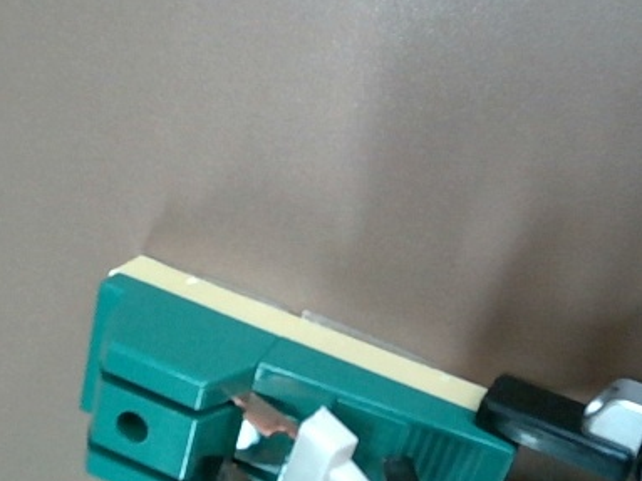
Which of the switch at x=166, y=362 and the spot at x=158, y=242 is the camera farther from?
The spot at x=158, y=242.
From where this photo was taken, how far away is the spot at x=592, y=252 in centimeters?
~16 cm.
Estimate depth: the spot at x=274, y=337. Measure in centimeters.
~17 cm.
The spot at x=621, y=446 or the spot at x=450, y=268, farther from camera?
The spot at x=450, y=268.
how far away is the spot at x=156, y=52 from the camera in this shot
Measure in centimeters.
~18 cm.
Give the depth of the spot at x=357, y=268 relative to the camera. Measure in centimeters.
~18 cm.
